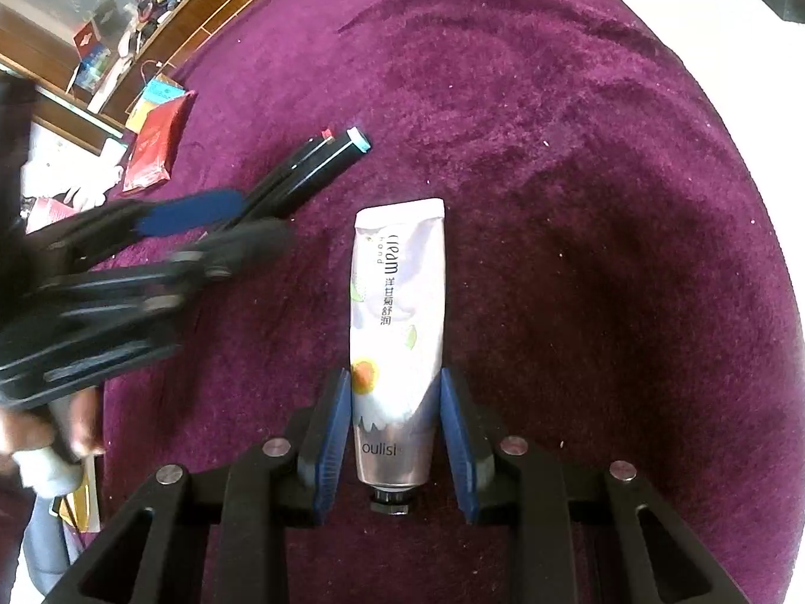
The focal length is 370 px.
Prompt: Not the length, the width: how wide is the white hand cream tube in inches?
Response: around 1.2 in

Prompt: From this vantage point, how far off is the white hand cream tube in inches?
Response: around 4.7 in

